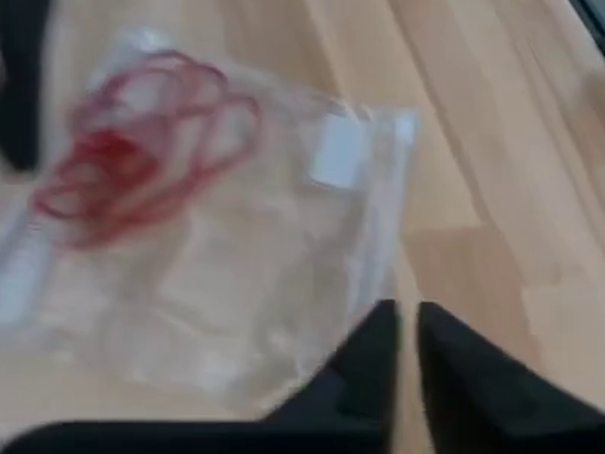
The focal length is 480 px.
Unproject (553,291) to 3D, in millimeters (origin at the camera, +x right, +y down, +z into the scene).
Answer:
(119, 30, 215)

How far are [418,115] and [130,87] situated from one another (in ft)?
0.48

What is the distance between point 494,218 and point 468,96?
8.1 centimetres

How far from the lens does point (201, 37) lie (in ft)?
0.88

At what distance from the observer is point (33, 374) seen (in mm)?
178

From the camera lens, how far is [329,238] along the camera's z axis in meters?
0.22

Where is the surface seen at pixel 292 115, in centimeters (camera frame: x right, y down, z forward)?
(-0.4, -5.6, 24.8)

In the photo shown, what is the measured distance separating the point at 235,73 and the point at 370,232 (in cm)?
11.1

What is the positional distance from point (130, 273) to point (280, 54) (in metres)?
0.14

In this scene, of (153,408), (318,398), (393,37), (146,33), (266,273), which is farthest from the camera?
(393,37)

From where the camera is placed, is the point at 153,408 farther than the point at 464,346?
Yes

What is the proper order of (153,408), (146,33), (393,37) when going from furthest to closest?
(393,37)
(146,33)
(153,408)

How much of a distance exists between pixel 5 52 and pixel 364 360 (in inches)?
5.20

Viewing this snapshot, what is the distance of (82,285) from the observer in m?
0.20

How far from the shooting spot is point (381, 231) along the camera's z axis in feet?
0.72

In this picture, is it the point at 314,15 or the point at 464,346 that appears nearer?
the point at 464,346

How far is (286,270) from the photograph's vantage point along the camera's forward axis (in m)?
0.21

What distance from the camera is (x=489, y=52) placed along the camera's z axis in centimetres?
29.0

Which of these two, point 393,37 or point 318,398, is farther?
point 393,37

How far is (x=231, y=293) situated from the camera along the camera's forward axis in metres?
0.20

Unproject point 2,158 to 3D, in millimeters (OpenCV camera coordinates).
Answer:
(-87, -20, 153)

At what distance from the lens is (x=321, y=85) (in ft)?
0.85

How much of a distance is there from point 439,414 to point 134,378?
0.435 ft
